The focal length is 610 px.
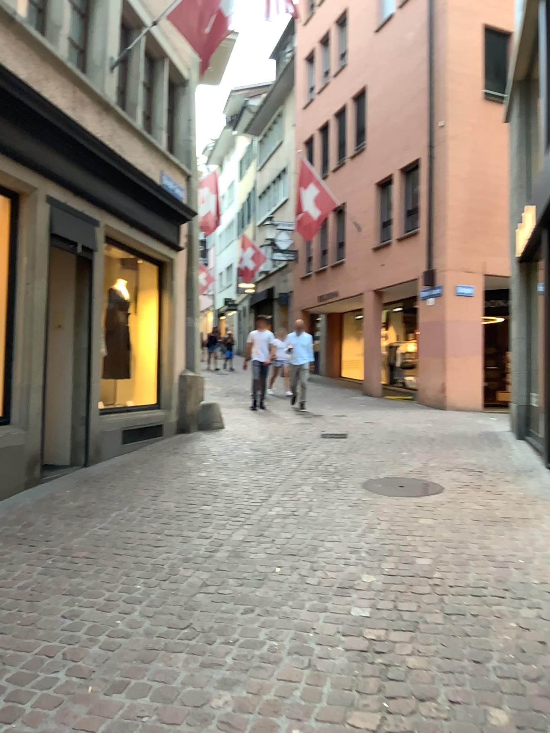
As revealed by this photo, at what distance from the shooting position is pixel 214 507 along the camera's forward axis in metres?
4.77

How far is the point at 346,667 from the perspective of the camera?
7.95ft

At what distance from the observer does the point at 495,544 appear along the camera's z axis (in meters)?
3.79

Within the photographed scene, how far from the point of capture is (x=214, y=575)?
11.1 feet

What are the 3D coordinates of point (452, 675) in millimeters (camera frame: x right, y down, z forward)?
(687, 1220, 2350)

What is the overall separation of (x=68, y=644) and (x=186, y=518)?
187cm

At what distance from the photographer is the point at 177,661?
2482 millimetres

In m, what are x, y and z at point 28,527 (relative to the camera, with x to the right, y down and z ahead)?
(-1.67, 1.15, 4.17)

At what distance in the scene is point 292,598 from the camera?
10.1ft

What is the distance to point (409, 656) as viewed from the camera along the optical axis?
2.50m

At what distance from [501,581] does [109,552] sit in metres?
2.26

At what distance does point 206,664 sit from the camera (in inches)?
96.9

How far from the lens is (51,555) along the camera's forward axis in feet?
12.0

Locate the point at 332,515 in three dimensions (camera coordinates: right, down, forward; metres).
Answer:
(0.43, 1.16, 4.51)

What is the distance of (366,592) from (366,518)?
4.26 feet
